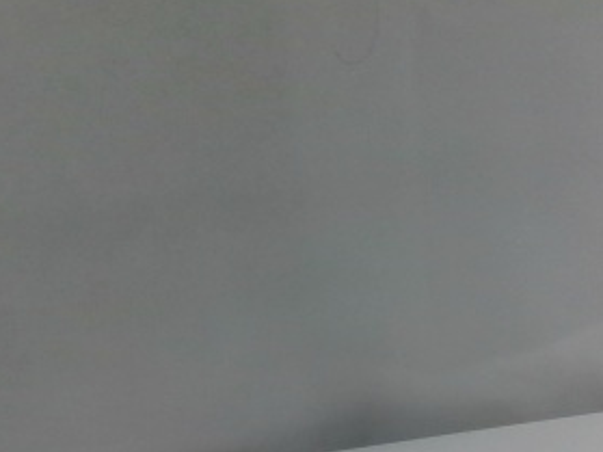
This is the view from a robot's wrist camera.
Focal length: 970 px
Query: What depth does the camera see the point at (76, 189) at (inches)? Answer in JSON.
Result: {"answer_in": 22.3}
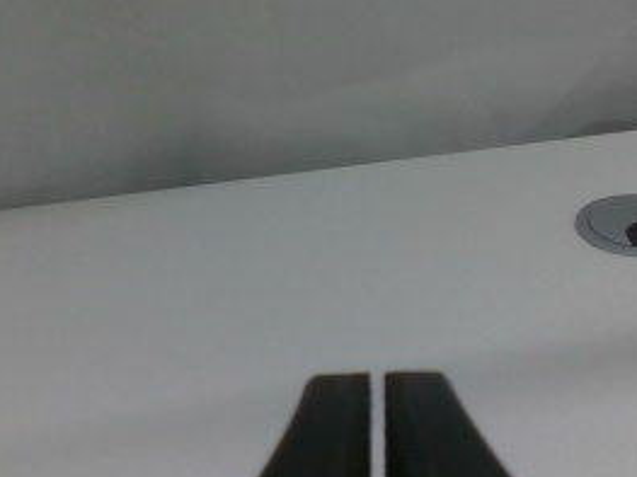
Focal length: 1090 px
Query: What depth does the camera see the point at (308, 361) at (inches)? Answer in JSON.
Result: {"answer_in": 17.7}
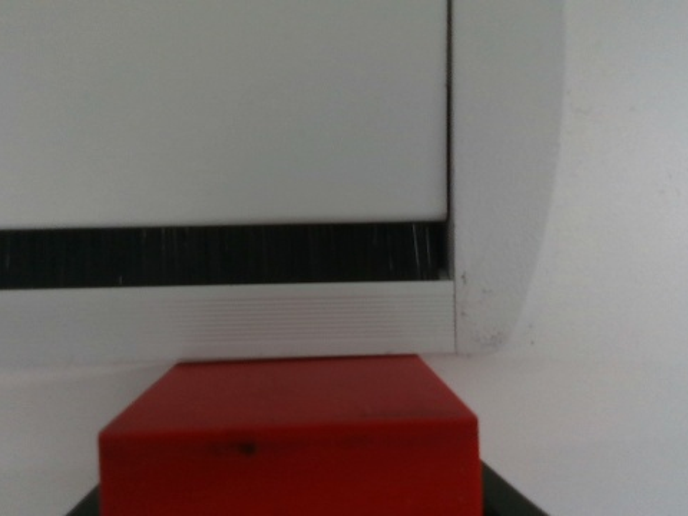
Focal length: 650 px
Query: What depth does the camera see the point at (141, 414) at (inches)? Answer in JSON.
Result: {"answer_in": 4.3}
